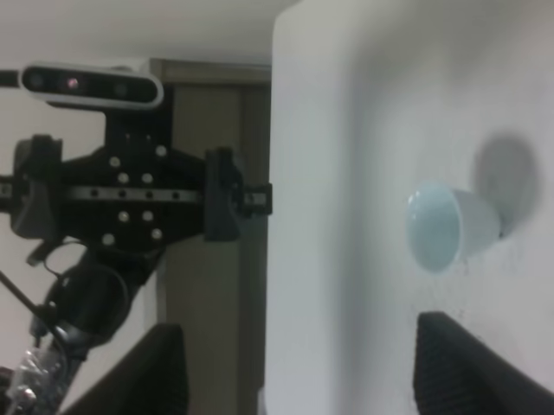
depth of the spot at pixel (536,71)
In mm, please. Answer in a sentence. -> Measured from the camera, the spot at pixel (536,71) is 284 mm away.
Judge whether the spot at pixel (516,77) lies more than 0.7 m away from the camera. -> no
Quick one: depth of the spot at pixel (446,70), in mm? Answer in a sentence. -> The spot at pixel (446,70) lies at roughly 362 mm from the camera.
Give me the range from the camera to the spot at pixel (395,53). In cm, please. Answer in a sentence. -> The camera is separated from the spot at pixel (395,53) by 42.7 cm.
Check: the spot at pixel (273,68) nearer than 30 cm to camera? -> no
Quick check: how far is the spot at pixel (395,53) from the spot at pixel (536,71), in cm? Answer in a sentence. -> A string stretched from the spot at pixel (395,53) to the spot at pixel (536,71) would measure 15.8 cm.
